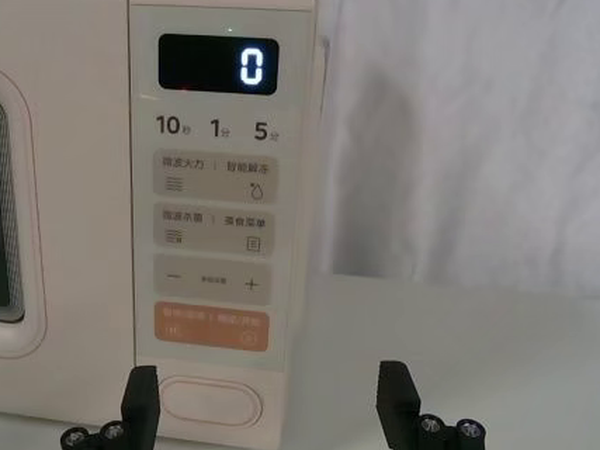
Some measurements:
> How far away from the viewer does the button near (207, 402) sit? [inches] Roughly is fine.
11 inches from the camera.
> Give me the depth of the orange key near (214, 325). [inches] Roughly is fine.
The camera is 11 inches from the orange key near (214, 325).
